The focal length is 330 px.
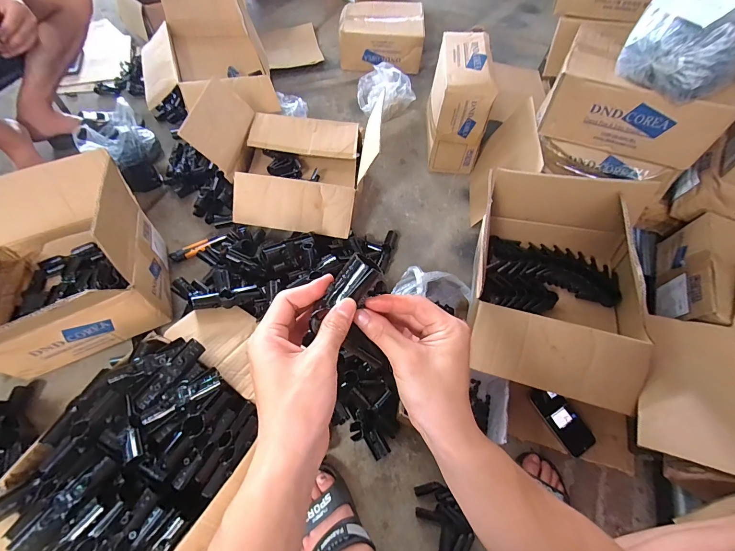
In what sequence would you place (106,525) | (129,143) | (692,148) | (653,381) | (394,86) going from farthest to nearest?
(394,86), (129,143), (692,148), (653,381), (106,525)

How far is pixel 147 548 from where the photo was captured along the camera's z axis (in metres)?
0.49

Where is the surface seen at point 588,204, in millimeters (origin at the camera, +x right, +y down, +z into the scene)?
(500, -161, 757)

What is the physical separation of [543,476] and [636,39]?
0.88m

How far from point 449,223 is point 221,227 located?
66.4 cm

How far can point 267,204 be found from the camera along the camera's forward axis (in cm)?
86.6

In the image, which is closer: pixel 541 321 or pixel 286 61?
pixel 541 321

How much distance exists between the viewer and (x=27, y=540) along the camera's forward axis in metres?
0.44

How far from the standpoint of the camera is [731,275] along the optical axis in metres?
0.68

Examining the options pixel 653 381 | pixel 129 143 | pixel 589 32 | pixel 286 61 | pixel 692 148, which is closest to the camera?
pixel 653 381

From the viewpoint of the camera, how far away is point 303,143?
98.0cm

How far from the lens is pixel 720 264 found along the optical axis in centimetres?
68.4

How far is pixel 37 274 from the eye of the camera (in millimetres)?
787

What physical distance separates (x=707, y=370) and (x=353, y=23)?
5.073 feet

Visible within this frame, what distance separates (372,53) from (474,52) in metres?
0.55

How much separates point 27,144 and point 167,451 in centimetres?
103.4

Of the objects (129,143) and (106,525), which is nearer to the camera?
(106,525)

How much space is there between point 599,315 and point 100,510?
96.4 centimetres

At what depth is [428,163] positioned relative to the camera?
1.12m

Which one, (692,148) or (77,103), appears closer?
(692,148)

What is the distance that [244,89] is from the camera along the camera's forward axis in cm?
105.1

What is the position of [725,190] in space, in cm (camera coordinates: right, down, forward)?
(78.6, -18.7, 73.3)

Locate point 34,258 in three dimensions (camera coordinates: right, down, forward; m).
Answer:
(-0.809, -0.042, 0.808)
